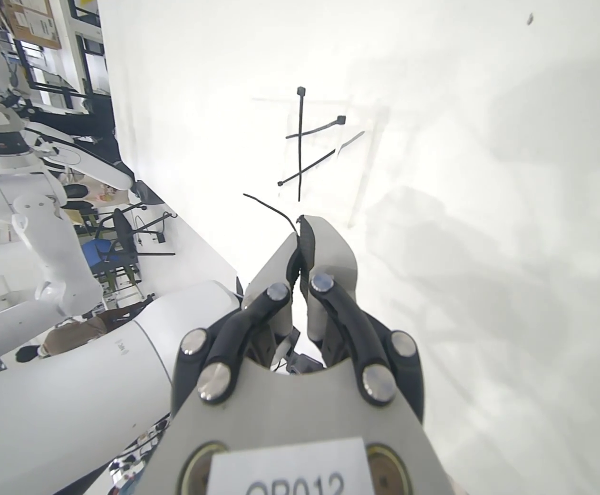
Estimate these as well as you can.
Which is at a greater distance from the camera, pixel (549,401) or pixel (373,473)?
pixel (549,401)
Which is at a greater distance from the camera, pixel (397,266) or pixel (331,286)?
pixel (397,266)
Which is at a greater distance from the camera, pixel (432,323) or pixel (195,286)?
pixel (195,286)
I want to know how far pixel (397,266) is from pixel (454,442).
roughly 13.5 centimetres
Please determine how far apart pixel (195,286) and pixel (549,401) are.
roughly 64.0 centimetres
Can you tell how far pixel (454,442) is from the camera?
roughly 16.1 centimetres
